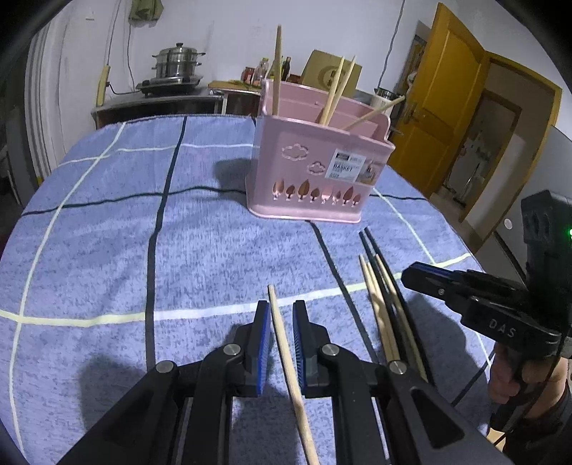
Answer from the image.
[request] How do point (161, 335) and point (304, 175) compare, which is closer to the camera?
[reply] It's point (161, 335).
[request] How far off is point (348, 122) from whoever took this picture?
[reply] Approximately 215 mm.
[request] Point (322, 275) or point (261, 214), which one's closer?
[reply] Point (322, 275) is the nearer one.
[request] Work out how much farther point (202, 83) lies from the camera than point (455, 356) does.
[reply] It's 901 mm deeper.
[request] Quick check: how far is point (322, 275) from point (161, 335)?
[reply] 144 mm
